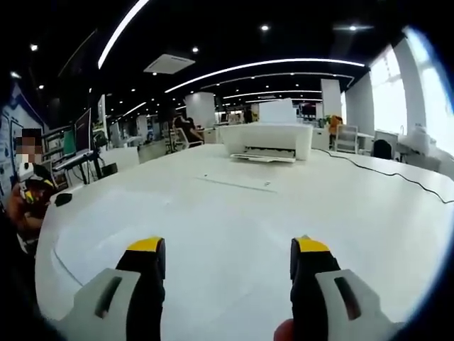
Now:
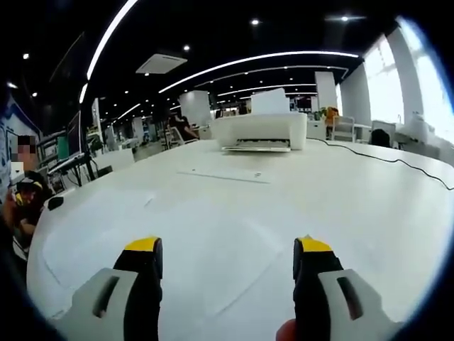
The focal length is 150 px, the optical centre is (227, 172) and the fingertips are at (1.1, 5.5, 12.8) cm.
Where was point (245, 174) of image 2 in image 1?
[253, 182]
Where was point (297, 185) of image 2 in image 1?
[301, 195]
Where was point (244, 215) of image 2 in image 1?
[251, 221]
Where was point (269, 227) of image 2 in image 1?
[276, 231]
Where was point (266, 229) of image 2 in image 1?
[273, 233]
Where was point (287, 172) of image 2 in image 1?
[293, 183]
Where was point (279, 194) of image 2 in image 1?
[285, 202]
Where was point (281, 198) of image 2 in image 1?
[287, 206]
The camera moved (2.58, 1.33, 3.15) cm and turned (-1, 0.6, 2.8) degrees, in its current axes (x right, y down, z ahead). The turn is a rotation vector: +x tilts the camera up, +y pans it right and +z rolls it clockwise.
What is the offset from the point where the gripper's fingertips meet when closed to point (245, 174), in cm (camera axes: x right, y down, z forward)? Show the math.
Match in image 1: (253, 182)
Lens distortion: small
Corrected for the turn = (253, 182) rotated by (1, -0.6, -2.8) degrees = (252, 178)
Shift in x = 252 - 245 = 7 px, too small to triangulate
Depth by eye ~ 36.8 cm
Right of the camera ~ 4.6 cm
Down from the camera ~ 0.4 cm
From the fingertips = (right, down, depth) - fingertips = (4.6, 0.4, 36.8) - (1.1, 5.5, 12.8) = (3.5, -5.1, 24.0) cm
Between the fingers? no
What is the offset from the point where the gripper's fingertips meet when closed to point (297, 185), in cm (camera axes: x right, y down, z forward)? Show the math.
Match in image 1: (301, 195)
Lens distortion: small
Corrected for the turn = (301, 195) rotated by (1, -0.6, -2.8) degrees = (300, 189)
Shift in y = 189 - 185 = 4 px, too small to triangulate
Depth by eye ~ 27.9 cm
Right of the camera ~ 14.3 cm
Down from the camera ~ 2.5 cm
From the fingertips = (right, down, depth) - fingertips = (14.3, 2.5, 27.9) - (1.1, 5.5, 12.8) = (13.2, -3.0, 15.1) cm
Between the fingers? no
